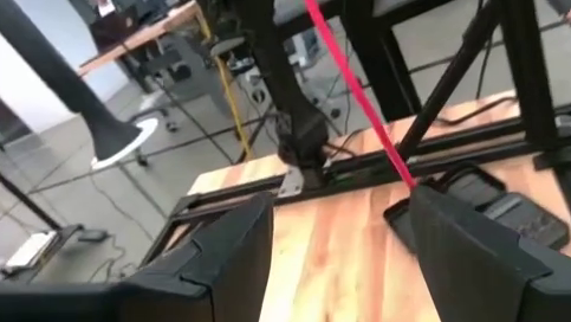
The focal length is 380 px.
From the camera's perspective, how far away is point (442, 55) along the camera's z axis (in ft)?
8.139

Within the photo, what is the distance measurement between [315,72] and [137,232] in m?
1.640

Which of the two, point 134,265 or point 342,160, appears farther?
point 134,265

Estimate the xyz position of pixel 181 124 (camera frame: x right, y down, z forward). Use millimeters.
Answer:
(-1069, -377, 4021)

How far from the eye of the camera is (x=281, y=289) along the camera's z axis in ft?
1.918

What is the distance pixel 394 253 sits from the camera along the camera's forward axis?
0.530 metres

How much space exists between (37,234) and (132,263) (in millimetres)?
1127

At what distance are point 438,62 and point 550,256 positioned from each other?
8.686ft

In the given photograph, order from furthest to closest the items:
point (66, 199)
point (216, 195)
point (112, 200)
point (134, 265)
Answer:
point (66, 199), point (112, 200), point (134, 265), point (216, 195)

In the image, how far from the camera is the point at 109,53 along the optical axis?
2924mm

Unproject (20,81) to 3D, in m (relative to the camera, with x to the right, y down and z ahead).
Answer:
(-3.086, -0.937, 4.582)

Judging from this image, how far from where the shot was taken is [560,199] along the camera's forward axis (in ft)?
1.512

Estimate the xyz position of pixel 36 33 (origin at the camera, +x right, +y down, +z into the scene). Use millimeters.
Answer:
(-1135, -581, 1774)

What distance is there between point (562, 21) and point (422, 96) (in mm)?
881

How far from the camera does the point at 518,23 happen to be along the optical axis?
1.413 ft

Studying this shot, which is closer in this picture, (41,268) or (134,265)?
(134,265)

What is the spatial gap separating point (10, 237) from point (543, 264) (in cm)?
401.4

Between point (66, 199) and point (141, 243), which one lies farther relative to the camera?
point (66, 199)

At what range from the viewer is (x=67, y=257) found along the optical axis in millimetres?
2925

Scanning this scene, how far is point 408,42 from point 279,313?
2.788m

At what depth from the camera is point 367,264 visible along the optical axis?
1.766ft

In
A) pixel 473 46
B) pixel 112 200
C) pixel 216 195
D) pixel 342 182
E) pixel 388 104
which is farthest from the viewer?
pixel 112 200

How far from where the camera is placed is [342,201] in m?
0.669
